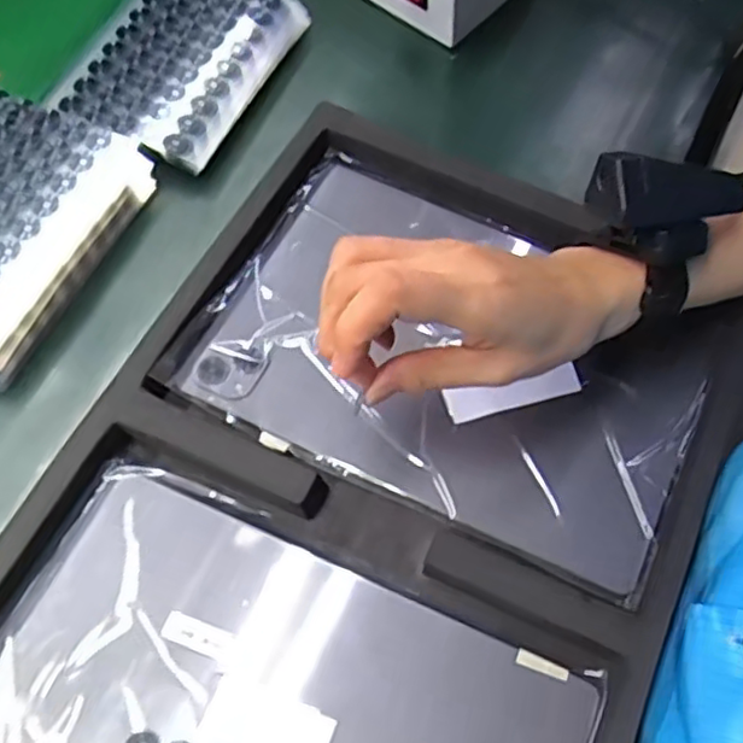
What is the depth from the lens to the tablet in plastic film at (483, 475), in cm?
40.6
